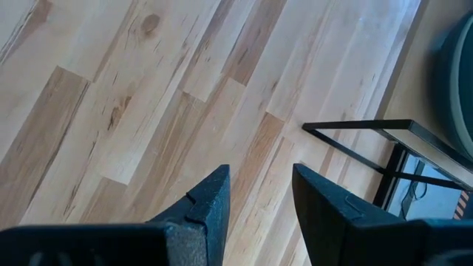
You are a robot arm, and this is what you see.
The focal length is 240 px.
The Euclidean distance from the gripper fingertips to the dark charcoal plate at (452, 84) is 246 mm.
